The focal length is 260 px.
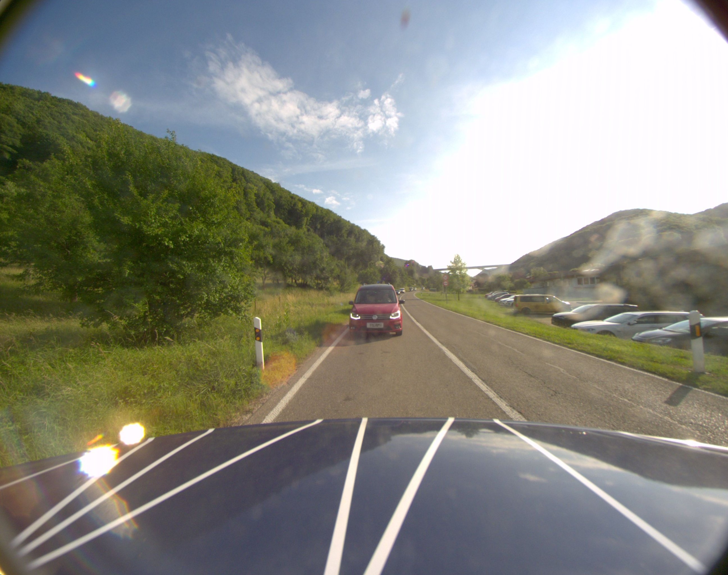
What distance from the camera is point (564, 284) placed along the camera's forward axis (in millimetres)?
57113

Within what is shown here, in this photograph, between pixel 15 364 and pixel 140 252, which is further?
pixel 140 252

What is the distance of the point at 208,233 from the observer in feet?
30.9

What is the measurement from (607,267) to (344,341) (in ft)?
143

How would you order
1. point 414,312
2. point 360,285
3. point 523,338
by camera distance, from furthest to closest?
point 360,285
point 414,312
point 523,338

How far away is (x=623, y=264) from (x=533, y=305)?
57.5ft

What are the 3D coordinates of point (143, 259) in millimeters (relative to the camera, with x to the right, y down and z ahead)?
(-6670, -947, 7695)

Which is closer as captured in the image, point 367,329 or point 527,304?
point 367,329

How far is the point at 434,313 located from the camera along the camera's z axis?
1742cm

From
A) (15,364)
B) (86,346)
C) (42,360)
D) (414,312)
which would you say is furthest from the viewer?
(414,312)

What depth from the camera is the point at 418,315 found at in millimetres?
15954

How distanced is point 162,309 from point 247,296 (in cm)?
246

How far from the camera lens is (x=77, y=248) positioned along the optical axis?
13980 millimetres

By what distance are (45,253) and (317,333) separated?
14.8 meters

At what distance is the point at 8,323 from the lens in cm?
1010

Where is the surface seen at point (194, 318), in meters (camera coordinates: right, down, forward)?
(-5.55, 0.91, 8.30)

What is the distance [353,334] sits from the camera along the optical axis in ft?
26.3

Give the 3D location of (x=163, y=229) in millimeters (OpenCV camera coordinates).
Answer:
(-5694, -1720, 7210)

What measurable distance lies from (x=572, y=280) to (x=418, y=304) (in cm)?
4582

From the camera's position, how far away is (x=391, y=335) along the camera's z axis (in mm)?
7944

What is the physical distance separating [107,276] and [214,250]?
2.73 m

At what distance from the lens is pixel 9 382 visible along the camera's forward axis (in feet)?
14.4

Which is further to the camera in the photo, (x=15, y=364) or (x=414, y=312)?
(x=414, y=312)
